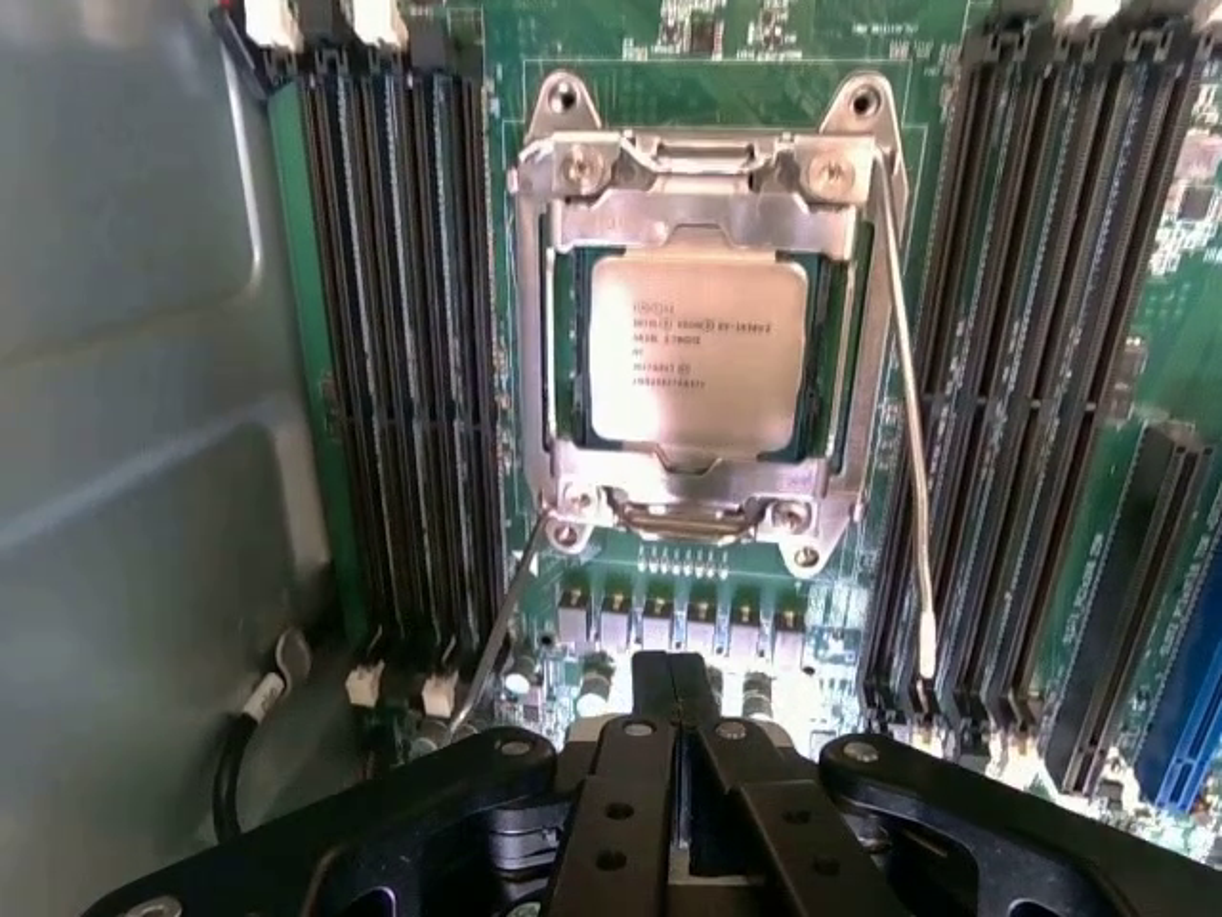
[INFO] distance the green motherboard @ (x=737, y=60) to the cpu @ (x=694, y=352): 5 cm.
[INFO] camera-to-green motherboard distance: 14 cm.
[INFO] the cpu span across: 4 cm.
